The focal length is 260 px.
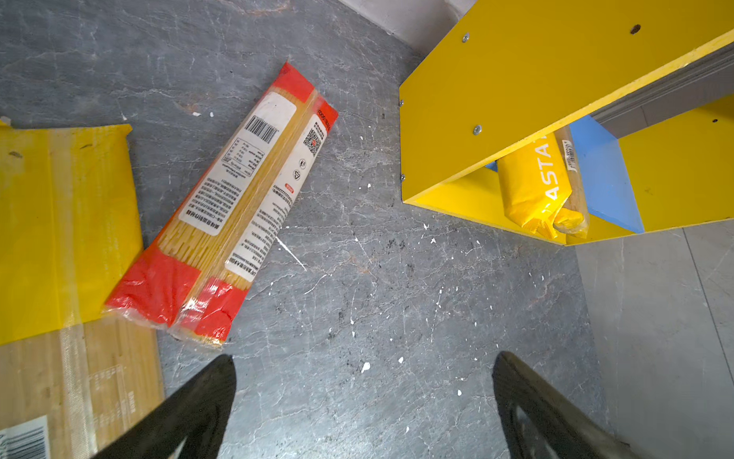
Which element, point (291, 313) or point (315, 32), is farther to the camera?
point (315, 32)

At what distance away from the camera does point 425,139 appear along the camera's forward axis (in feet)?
1.211

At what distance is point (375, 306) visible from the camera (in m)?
0.339

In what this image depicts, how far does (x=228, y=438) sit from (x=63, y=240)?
0.194m

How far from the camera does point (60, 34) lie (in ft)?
0.750

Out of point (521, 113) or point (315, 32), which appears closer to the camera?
point (521, 113)

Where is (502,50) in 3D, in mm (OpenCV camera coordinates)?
(146, -180, 279)

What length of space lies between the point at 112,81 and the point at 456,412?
1.730ft

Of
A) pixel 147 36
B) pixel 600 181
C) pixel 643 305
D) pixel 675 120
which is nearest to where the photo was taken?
pixel 147 36

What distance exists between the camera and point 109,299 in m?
0.197

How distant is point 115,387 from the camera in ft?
0.625

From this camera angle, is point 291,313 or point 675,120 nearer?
point 291,313

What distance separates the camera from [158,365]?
0.216 m

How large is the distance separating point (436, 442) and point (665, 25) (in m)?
0.429

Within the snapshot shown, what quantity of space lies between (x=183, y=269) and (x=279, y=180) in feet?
0.377

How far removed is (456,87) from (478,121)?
0.225 feet

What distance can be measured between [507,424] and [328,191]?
286 mm

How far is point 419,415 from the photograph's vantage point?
0.340m

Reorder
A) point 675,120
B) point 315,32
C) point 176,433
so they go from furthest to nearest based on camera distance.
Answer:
1. point 675,120
2. point 315,32
3. point 176,433

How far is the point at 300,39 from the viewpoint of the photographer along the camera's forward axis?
36.5 cm

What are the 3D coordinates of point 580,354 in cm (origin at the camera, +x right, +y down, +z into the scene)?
(45.3, 24.7, 57.5)

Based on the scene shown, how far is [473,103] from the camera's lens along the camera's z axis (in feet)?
1.001

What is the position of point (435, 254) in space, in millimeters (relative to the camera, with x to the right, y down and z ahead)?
(106, 35, 413)
